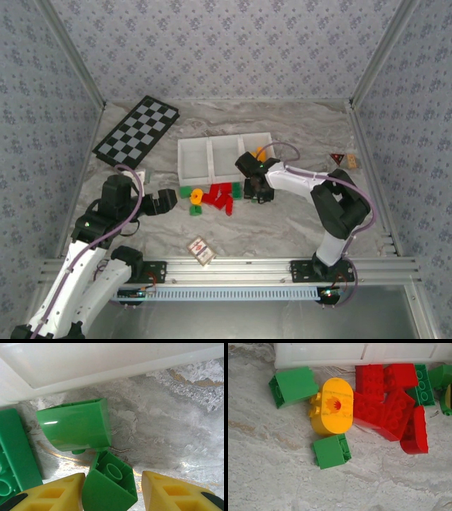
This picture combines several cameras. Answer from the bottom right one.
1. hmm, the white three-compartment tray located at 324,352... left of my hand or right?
Left, as far as I can tell.
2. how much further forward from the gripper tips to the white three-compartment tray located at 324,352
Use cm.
Estimated 20.0 centimetres.
